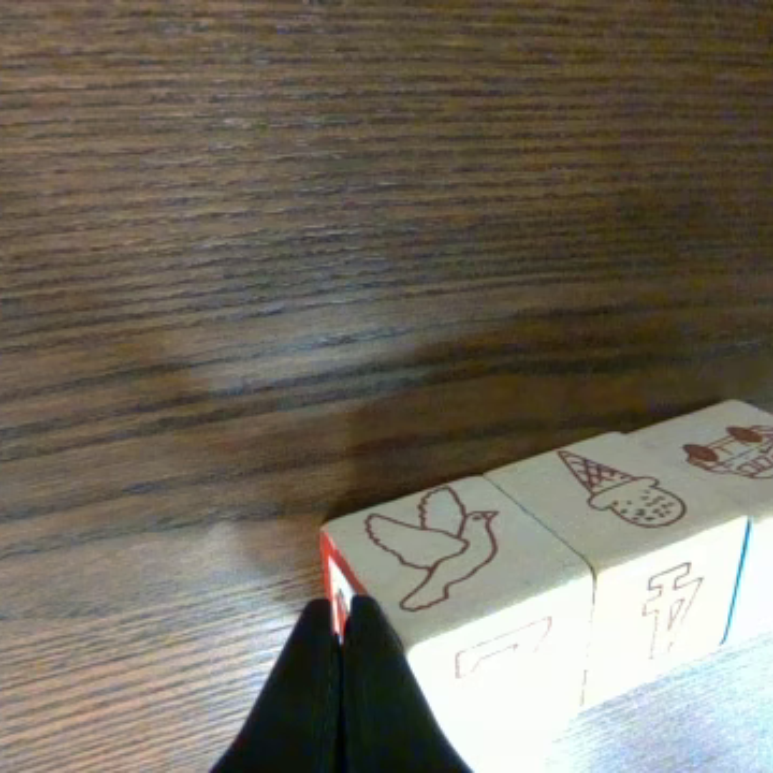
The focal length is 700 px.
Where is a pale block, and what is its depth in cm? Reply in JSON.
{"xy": [649, 524], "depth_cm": 10.6}
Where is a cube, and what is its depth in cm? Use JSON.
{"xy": [482, 589], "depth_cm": 9.5}
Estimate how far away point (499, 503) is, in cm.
11.3
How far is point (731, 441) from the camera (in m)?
0.129
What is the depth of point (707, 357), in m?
0.137
